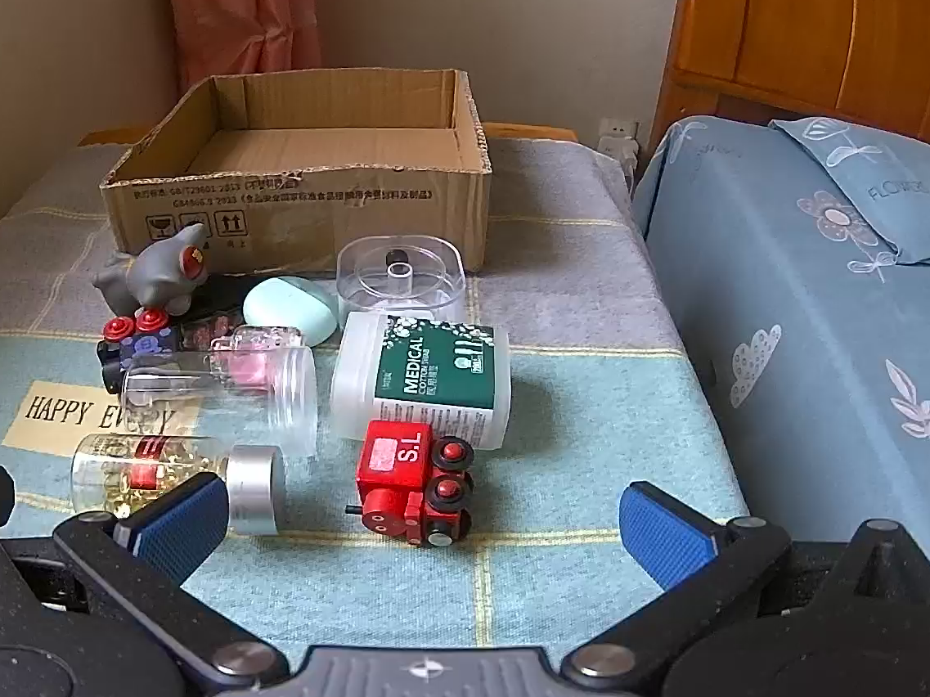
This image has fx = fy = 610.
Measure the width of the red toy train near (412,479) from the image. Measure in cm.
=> 4.9
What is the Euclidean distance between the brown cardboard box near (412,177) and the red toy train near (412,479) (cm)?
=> 18.6
